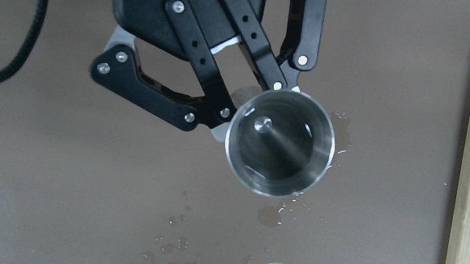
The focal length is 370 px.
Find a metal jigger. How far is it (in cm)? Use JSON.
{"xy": [280, 140], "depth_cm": 18.6}
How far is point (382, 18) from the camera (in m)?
0.378
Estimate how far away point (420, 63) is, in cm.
37.8
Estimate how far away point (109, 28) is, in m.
0.362
